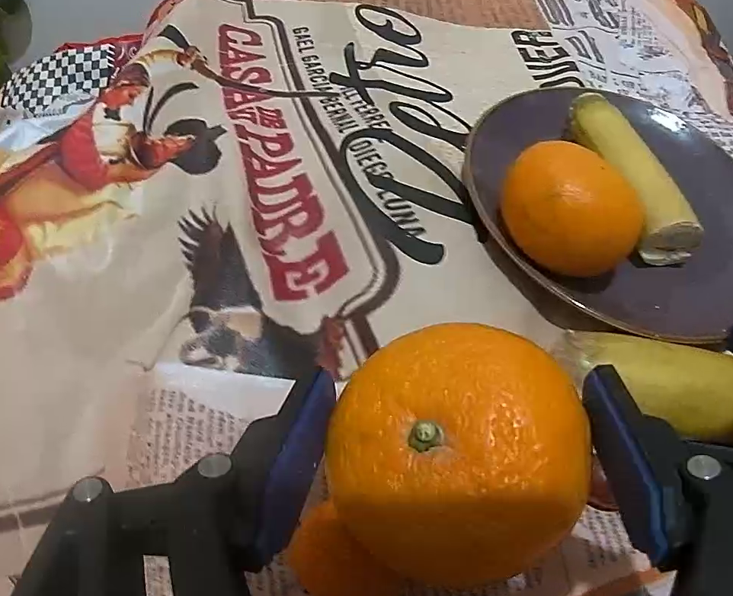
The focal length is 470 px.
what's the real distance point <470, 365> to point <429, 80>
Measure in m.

Approximately 0.279m

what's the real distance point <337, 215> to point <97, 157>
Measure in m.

Approximately 0.132m

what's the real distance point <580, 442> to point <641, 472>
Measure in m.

Approximately 0.024m

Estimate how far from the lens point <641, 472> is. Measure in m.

Approximately 0.070m

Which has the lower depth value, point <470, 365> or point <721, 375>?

Point <470, 365>

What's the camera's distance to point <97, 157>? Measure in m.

Approximately 0.205m

